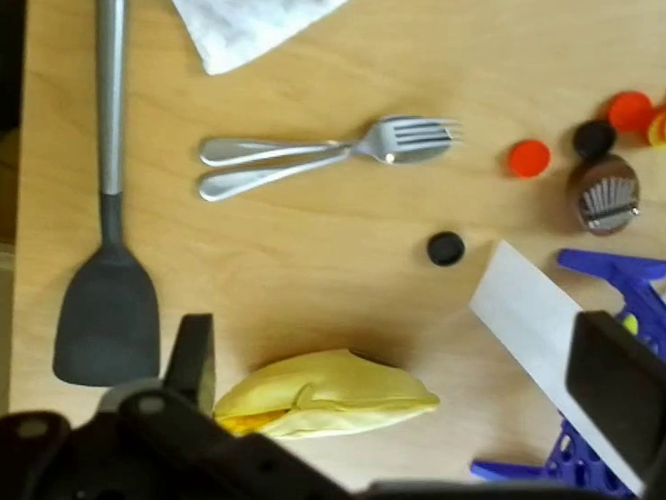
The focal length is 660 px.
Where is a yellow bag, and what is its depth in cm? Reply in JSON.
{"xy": [325, 393], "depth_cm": 59.0}
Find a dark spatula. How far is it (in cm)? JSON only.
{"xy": [108, 316], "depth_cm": 57.2}
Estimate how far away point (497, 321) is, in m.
0.567
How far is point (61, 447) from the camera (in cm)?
10.4
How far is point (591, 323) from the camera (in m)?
0.149
